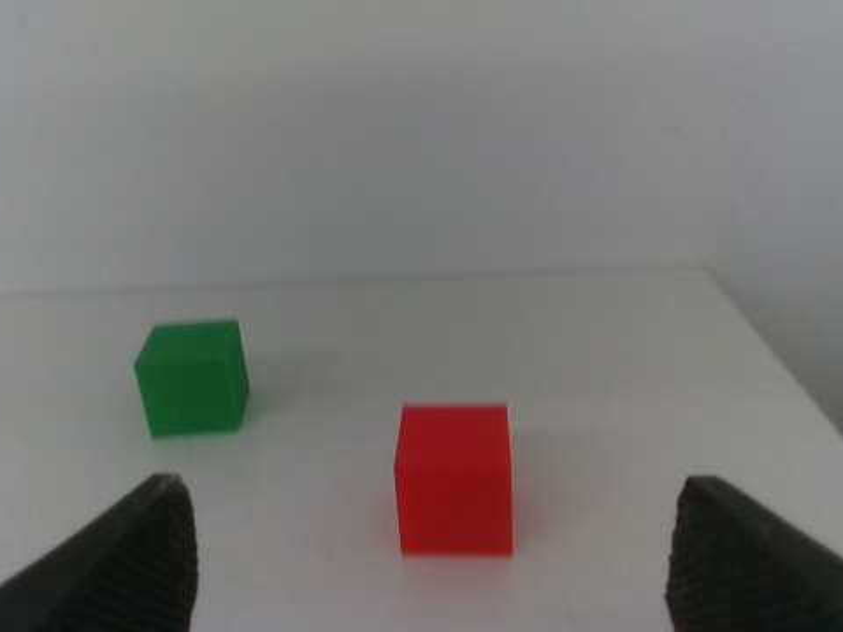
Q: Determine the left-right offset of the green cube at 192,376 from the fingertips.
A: Left 11.9cm.
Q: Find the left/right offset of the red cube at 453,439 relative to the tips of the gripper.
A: Right 2.1cm.
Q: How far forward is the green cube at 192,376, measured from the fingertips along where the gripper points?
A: 30.6cm.
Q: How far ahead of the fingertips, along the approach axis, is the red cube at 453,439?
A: 21.2cm.
